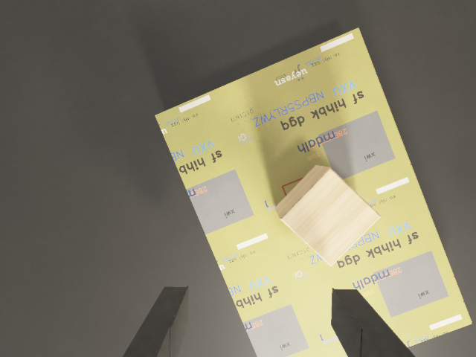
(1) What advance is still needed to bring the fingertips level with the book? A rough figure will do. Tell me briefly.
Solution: Estimated 73 mm.
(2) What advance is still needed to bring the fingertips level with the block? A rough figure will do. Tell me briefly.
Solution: Estimated 29 mm.
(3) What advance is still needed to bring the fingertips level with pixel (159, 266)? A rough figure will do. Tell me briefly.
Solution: Estimated 108 mm.
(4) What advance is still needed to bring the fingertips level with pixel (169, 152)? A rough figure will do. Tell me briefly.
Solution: Estimated 107 mm.
